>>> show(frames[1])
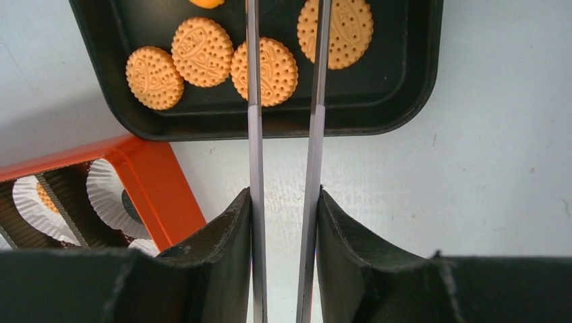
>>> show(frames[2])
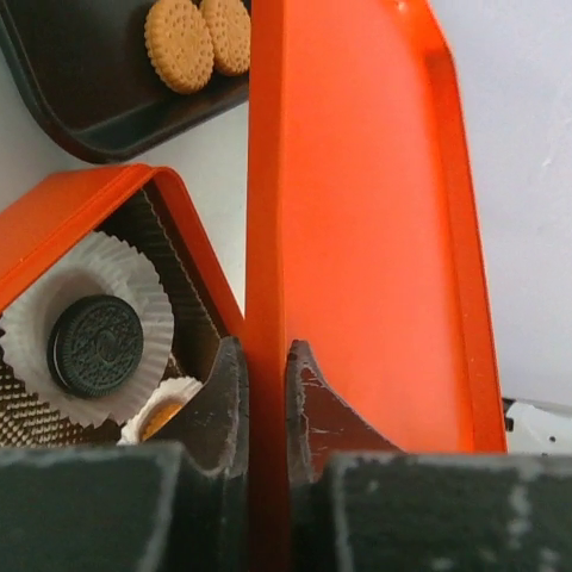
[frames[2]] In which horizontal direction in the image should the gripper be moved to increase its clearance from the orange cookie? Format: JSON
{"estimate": "right"}

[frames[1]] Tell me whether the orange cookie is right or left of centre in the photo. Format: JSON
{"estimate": "left"}

